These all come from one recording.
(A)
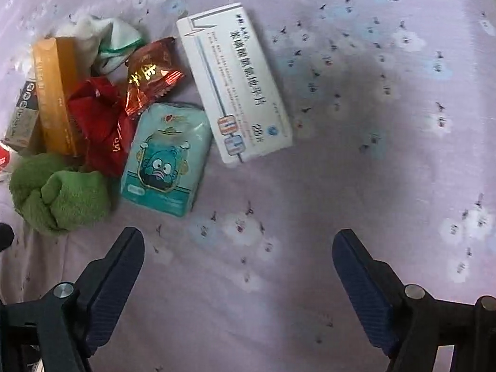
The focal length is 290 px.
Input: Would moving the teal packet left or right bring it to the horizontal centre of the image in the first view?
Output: right
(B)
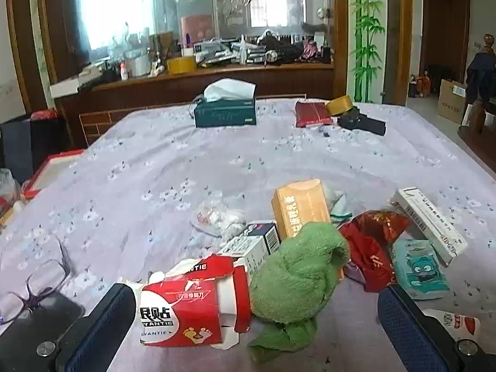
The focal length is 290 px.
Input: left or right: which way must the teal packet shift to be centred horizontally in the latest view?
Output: left
